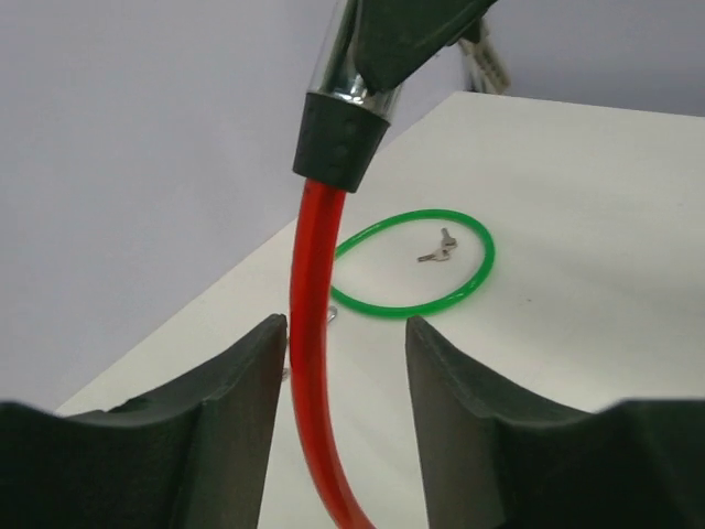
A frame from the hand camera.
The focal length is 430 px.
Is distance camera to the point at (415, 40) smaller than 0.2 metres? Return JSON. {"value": true}
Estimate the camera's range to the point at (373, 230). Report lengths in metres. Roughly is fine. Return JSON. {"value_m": 0.61}
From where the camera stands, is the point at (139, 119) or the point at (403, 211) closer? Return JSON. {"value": "point at (139, 119)"}
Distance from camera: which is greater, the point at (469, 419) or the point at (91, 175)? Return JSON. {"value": "point at (91, 175)"}
